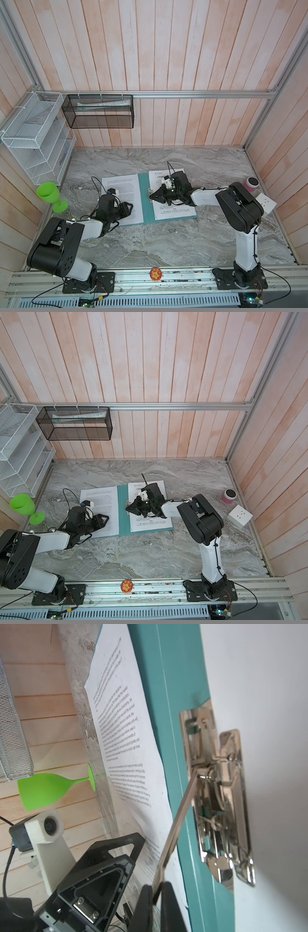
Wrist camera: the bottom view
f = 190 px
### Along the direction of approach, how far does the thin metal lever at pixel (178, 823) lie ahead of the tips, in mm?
Projected onto the approach axis, the distance from the fingertips to the thin metal lever at pixel (178, 823) comes to 14mm.

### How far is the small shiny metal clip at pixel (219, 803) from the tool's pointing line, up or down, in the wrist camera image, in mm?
To bring the jaws onto the small shiny metal clip at pixel (219, 803) vertically in the wrist view, the gripper should travel 41mm up.

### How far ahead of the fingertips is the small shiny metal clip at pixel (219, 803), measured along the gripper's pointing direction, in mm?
Measured along the approach axis, the fingertips are short of the small shiny metal clip at pixel (219, 803) by 15mm.

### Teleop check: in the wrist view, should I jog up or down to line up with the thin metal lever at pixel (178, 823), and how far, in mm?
Measured in the wrist cam image, the thin metal lever at pixel (178, 823)'s vertical distance from the end effector's aim line is 30mm up.

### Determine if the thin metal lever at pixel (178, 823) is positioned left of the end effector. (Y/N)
N

